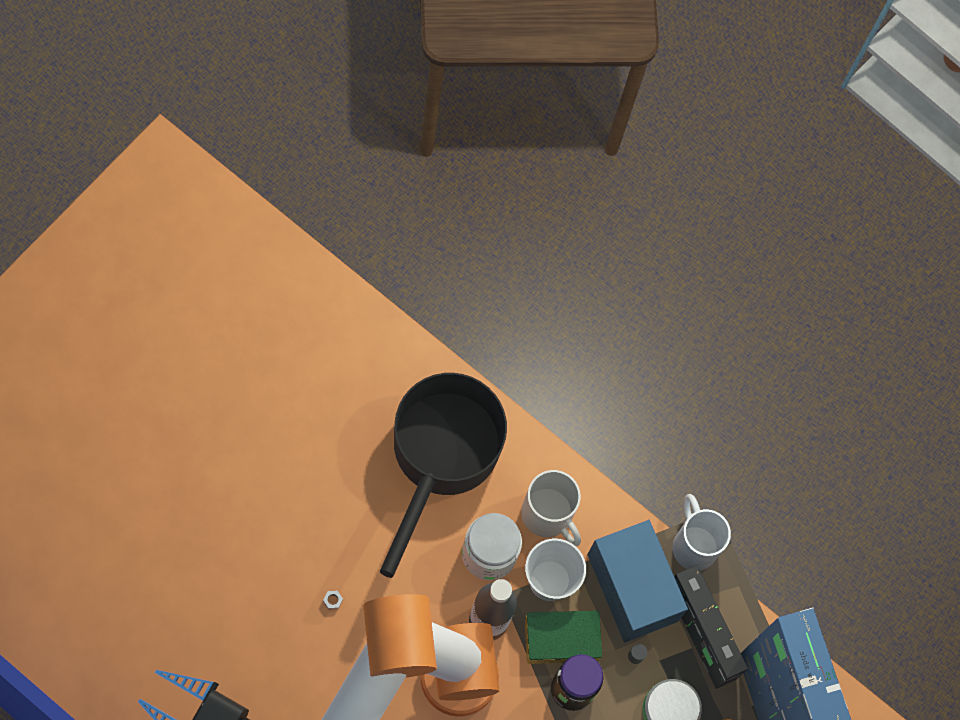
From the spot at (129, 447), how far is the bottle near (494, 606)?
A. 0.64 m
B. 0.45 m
A.
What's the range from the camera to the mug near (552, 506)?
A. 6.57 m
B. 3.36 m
B.
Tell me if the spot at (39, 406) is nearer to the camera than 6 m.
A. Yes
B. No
A.
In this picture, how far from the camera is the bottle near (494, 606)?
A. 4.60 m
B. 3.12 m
B.
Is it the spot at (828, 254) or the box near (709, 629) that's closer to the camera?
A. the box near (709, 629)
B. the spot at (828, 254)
A.
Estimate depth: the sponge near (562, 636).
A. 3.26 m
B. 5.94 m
A.
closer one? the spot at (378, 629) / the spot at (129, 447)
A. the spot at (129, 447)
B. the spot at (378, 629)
B.
